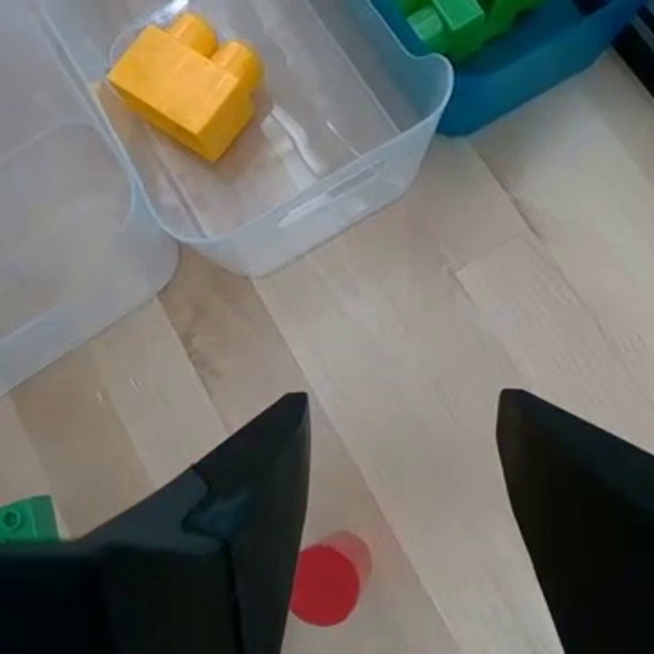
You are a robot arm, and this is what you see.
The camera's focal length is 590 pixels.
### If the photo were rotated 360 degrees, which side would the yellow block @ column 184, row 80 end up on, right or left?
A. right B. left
B

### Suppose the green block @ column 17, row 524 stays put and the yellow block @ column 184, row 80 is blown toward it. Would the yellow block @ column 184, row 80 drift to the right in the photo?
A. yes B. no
B

